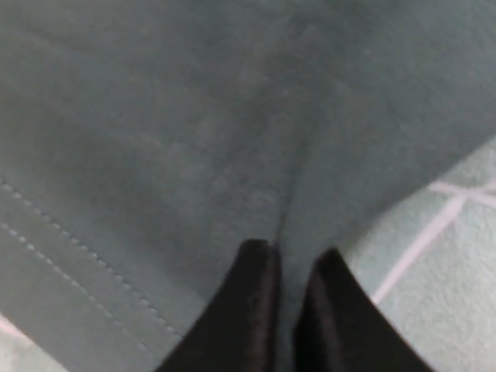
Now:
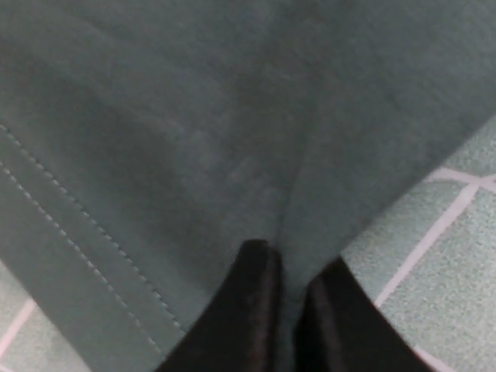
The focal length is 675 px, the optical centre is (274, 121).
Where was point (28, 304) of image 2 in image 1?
out of view
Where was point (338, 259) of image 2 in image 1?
on the gripper
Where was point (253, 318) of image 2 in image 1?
on the gripper
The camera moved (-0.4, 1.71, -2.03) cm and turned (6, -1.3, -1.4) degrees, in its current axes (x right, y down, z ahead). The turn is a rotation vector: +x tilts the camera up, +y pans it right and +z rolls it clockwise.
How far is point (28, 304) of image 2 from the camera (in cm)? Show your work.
Same point in image 1: out of view, so can't triangulate
Estimated depth ~ 18.6 cm
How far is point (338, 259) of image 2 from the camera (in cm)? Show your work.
Same point in image 1: it moves with the camera, so can't triangulate
Estimated depth ~ 10.6 cm
